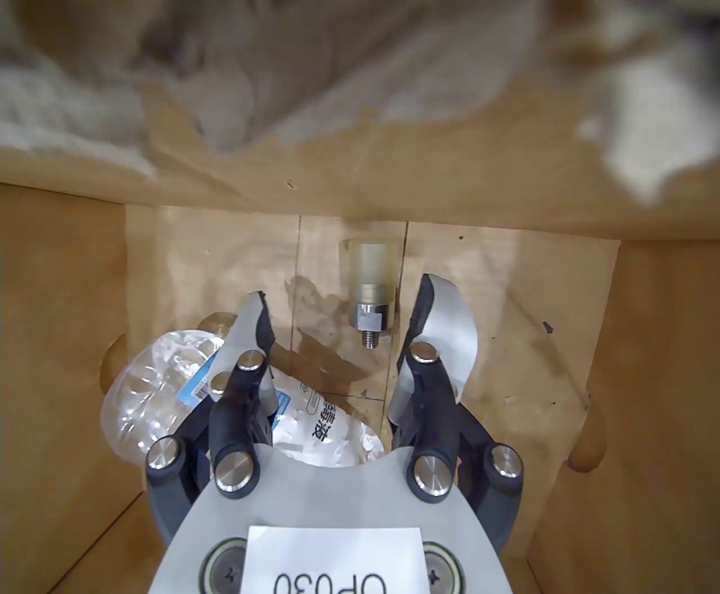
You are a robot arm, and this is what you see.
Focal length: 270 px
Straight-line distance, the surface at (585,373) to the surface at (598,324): 129 millimeters.
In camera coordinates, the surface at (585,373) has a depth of 647 millimeters.
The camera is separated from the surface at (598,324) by 629 millimeters.
